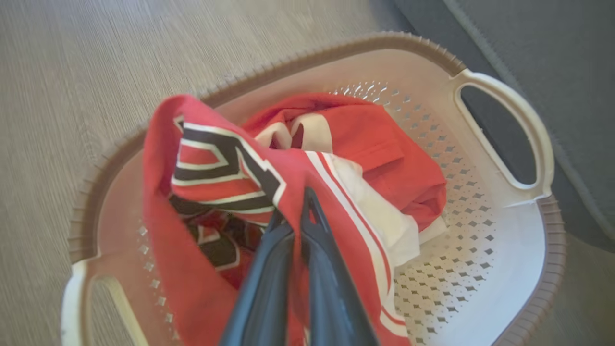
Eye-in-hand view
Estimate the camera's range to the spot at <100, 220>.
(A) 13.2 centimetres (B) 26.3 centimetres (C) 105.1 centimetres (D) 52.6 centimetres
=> (A) 13.2 centimetres
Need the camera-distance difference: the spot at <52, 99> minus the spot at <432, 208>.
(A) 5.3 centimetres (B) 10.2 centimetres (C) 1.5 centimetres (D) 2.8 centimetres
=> (A) 5.3 centimetres
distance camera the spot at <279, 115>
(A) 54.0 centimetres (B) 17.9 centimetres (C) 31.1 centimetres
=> (B) 17.9 centimetres
